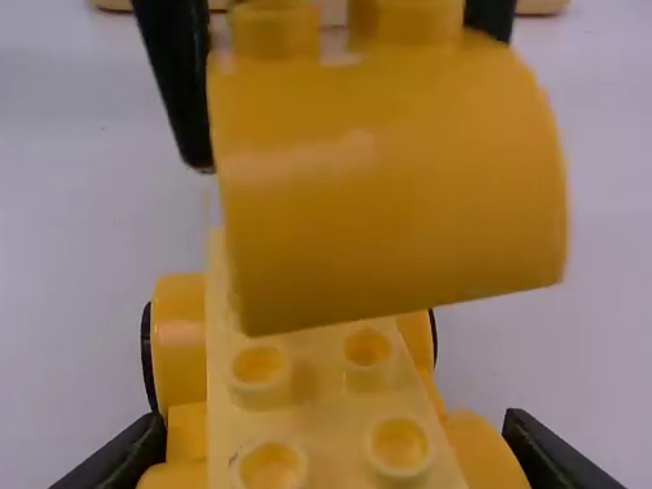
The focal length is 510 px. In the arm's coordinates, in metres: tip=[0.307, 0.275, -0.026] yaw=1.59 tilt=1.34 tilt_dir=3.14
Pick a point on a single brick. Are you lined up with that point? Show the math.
Single brick: pixel (385, 185)
Where the gripper would land, going straight down: (337, 440)
Error right in the image ≈ 0.000 m
Error up in the image ≈ -0.010 m (measured parallel to the ground, though from here the point appears above the landing spot)
Image right, in the arm's axes = (cos(yaw), sin(yaw)) = (cos(1.59), sin(1.59)) = (-0.019, 1.000)
Image up, in the arm's axes = (-sin(yaw), cos(yaw)) = (-1.000, -0.019)
Move = error right × image right + error up × image up = 0.000 × (-0.019, 1.000) + (-0.010) × (-1.000, -0.019) = (0.010, 0.000) m
Target = tip + move = (0.307, 0.275) + (0.010, 0.000) = (0.317, 0.275) m
Distance to move = √(0.010² + 0.000²) = 0.010 m
Lined up (within 0.02 m)? 0.010 < 0.02, so yes
